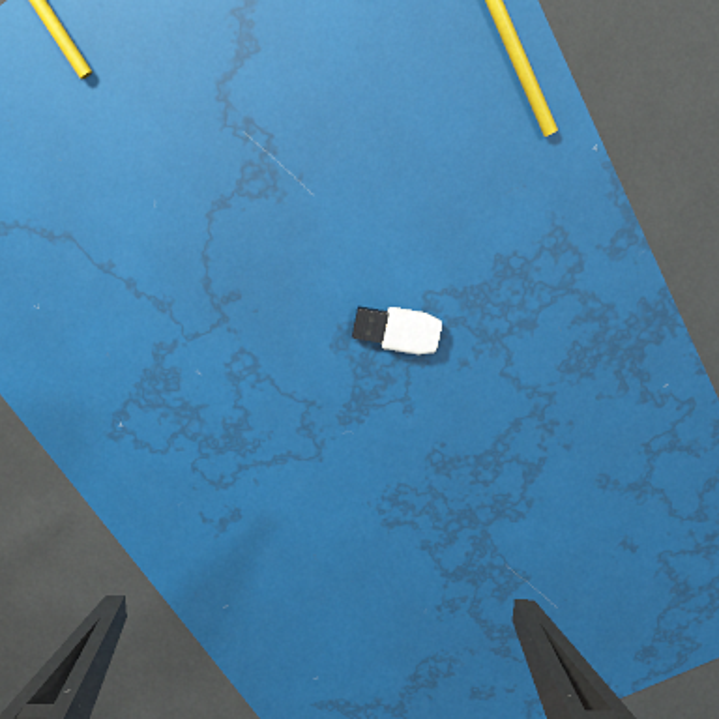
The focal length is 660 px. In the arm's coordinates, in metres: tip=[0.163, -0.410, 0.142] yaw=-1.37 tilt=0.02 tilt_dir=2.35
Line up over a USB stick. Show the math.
USB stick: at (397, 330)
Where the gripper would land: (327, 363)
Gap right in the picture ≈ 0.027 m
Gap up in the picture ≈ 0.017 m
Picture right, in the arm's axes = (cos(yaw), sin(yaw)) = (cos(-1.37), sin(-1.37)) = (0.199, -0.980)
Picture up, in the arm's axes = (-sin(yaw), cos(yaw)) = (0.980, 0.199)
Move = gap right × picture right + gap up × picture up = 0.027 × (0.199, -0.980) + 0.017 × (0.980, 0.199) = (0.022, -0.023) m
New position = tip + move = (0.163, -0.410) + (0.022, -0.023) = (0.185, -0.433) m
Distance to move = √(0.022² + (-0.023)²) = 0.032 m
Lined up before moving (within 0.02 m)? 0.032 ≥ 0.02, so no
